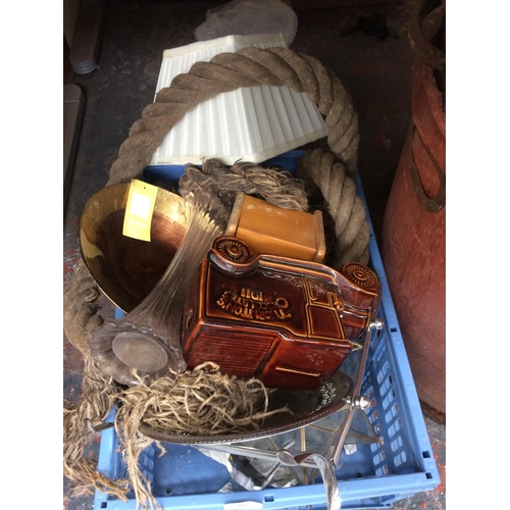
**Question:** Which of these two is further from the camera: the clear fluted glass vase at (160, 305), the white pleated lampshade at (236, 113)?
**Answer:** the white pleated lampshade

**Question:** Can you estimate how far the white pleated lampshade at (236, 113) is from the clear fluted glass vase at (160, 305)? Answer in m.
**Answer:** about 0.352 metres

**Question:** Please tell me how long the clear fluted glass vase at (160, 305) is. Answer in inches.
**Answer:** about 9.8 inches

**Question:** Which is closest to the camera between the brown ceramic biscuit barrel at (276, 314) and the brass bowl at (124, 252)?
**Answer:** the brown ceramic biscuit barrel

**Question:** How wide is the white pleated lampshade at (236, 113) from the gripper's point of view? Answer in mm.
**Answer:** about 254 millimetres

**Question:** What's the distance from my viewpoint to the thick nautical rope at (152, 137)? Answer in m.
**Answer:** about 1.139 metres

